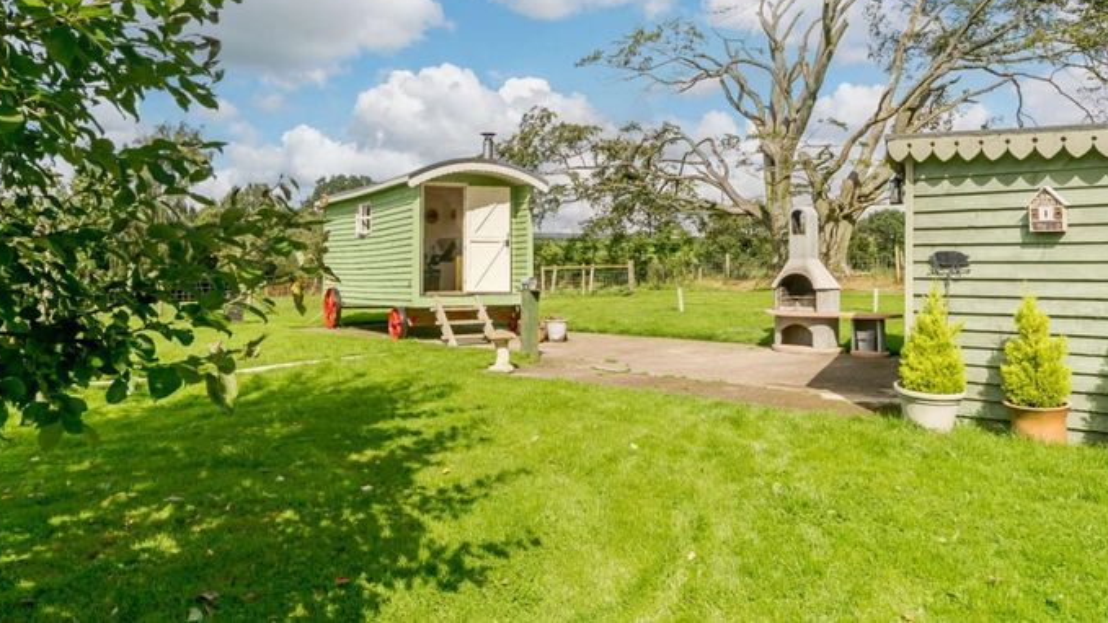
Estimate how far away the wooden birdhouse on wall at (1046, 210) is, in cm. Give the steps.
Opposite edges: (1046, 186), (1046, 233)
True size ≈ 32.9 cm
Size in the image = 233 − 186 = 47 px
Focal length ≈ 710 px
Depth = focal length × true size / size in the image = 710 × 32.9 / 47 = 497.0 cm
